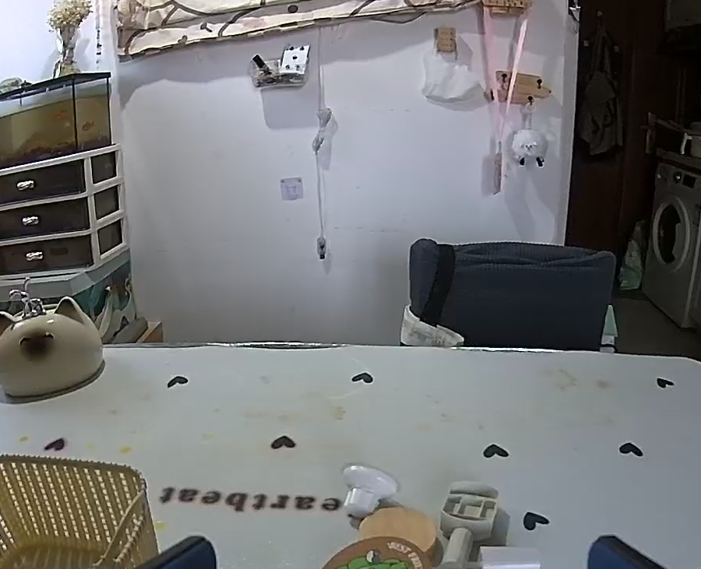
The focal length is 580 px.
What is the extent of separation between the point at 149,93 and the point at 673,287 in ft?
8.939

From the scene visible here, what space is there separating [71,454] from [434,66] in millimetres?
1156

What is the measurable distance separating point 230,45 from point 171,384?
0.956 metres

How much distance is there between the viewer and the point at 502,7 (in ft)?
4.041

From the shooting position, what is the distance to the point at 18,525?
18.42 inches

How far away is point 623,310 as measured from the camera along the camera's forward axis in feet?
9.801

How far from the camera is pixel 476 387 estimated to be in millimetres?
747

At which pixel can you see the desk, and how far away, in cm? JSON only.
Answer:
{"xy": [317, 419], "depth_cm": 68.8}

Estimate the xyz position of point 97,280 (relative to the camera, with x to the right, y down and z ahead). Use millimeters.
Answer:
(-650, -32, 1400)

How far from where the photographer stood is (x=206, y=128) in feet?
4.800

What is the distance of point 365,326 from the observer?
1.560 m

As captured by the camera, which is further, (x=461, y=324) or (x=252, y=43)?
(x=252, y=43)

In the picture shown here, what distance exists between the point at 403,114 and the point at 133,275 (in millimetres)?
870

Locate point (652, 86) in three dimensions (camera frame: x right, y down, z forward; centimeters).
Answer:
(179.9, -131.3, 310.9)

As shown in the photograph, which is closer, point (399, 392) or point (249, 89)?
point (399, 392)

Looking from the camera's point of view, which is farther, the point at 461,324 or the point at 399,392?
the point at 461,324

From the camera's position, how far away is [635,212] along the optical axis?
3.295 meters

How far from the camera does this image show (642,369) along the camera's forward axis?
778mm
